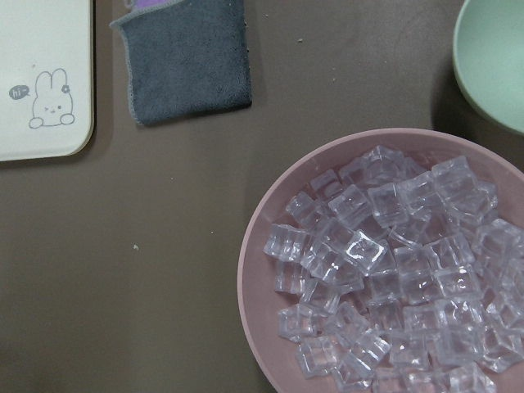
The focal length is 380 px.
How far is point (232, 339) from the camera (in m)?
0.355
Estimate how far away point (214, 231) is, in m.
0.365
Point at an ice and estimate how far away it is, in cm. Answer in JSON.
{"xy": [297, 323], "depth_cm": 28.3}
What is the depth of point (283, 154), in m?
0.351
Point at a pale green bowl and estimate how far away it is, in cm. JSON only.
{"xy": [488, 40], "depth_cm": 30.1}
